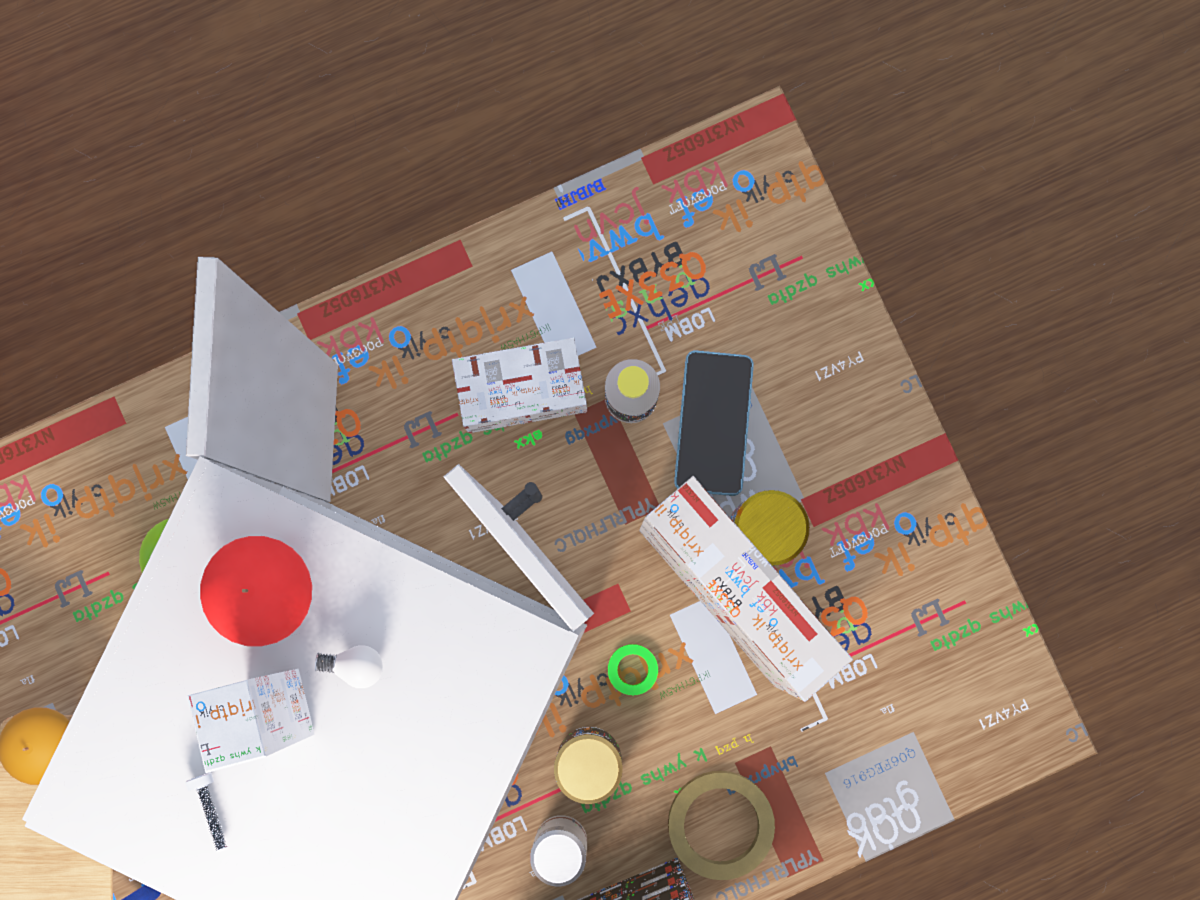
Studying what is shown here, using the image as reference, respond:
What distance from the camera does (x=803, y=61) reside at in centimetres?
277.3

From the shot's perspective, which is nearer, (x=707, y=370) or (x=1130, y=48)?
(x=707, y=370)

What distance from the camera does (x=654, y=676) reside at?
1.92 meters

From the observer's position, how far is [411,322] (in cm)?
197.0

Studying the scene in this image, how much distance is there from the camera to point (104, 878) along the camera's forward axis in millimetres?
1725

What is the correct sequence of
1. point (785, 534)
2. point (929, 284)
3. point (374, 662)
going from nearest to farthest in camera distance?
point (374, 662) < point (785, 534) < point (929, 284)

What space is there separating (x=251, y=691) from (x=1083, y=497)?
5.973ft

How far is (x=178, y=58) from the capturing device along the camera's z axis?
9.109 ft

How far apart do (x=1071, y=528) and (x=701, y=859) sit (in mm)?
1042

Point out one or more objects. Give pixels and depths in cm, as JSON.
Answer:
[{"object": "can", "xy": [588, 765], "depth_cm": 181.1}, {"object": "box", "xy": [250, 719], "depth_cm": 113.7}]

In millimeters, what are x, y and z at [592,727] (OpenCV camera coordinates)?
(-8, 282, 1923)

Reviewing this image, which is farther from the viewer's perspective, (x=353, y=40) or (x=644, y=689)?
(x=353, y=40)

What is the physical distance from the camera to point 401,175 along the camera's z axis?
2761 millimetres

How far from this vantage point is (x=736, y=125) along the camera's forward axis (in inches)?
78.16

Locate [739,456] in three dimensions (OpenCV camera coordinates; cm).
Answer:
(14.4, 0.7, 194.9)

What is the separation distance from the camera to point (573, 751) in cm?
181.3

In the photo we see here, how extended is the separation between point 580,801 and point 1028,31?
59.12 inches

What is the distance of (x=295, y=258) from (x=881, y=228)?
855 millimetres
